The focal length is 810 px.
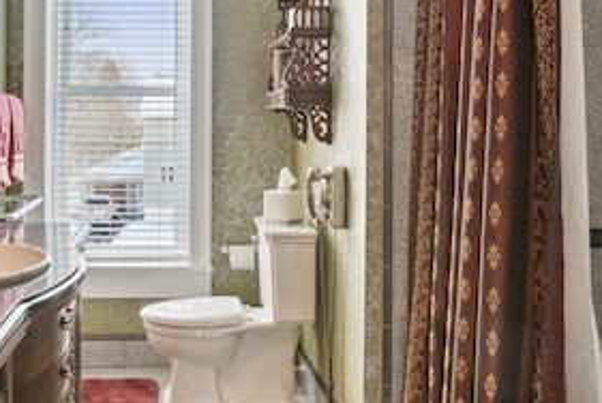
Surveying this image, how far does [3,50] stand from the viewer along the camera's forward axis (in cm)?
389

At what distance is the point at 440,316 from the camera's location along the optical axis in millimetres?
2444

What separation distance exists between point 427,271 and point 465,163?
464mm

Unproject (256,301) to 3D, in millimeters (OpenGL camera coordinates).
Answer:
(-244, -523, -4294)

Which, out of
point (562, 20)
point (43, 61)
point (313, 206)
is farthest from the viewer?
point (43, 61)

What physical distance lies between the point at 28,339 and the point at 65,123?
2.62 meters

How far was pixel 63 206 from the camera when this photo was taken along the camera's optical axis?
162 inches

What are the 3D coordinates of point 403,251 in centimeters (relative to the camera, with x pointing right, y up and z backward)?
(34, -17, -283)

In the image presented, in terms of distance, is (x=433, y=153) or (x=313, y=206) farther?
(x=313, y=206)

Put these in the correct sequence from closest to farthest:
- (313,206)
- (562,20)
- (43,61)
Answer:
(562,20) < (313,206) < (43,61)

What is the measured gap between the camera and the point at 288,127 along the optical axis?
14.0 ft

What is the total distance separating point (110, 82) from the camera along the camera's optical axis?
13.5ft

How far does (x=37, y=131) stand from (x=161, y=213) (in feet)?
2.50

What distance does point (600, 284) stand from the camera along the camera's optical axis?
3020 mm

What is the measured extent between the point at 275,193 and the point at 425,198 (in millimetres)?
1254

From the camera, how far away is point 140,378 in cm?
395

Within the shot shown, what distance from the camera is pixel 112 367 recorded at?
4.15 meters

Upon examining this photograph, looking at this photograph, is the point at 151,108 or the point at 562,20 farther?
the point at 151,108

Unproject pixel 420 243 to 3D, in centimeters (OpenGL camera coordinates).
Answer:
(36, -13, -258)

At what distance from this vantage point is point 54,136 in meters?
4.07

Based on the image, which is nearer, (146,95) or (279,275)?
(279,275)

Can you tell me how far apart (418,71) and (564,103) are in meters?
0.72

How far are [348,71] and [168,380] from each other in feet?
5.90
